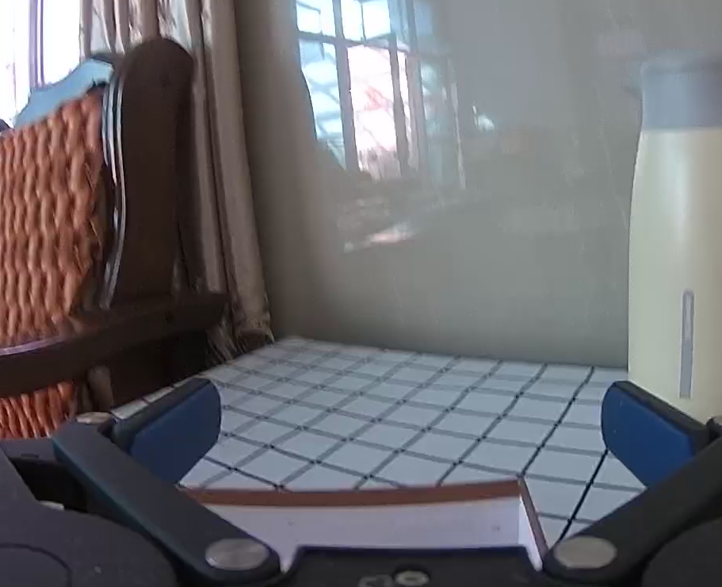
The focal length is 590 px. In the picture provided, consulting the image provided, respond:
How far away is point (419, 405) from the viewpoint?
50.8cm

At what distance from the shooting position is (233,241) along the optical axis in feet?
2.521

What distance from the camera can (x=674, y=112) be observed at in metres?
0.359

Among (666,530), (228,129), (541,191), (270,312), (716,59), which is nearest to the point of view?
(666,530)

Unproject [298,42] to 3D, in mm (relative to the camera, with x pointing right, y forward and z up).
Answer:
(-84, 704, 317)

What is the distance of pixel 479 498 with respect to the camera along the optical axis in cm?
28.6

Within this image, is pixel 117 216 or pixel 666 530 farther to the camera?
pixel 117 216

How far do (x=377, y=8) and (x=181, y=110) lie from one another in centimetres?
29.4

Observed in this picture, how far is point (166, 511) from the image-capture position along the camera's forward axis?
0.068 metres

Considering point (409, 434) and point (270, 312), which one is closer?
point (409, 434)

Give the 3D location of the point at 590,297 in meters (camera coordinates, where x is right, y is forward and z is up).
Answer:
(0.225, 0.555, -0.006)

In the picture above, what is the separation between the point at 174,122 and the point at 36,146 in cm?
28.1

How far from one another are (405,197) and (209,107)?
298 millimetres

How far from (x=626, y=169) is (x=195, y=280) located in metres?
0.560

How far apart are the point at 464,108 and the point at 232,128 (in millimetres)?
316

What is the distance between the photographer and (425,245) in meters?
0.658

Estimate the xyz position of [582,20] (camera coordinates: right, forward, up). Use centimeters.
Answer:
(21.0, 49.8, 26.2)

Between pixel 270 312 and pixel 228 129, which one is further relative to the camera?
pixel 270 312

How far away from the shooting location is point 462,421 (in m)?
0.466

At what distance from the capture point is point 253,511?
30.2 cm

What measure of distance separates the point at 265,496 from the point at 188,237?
0.548 meters

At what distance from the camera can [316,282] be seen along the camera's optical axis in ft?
2.502

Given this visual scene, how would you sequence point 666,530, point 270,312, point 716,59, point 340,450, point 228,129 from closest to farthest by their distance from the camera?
point 666,530, point 716,59, point 340,450, point 228,129, point 270,312
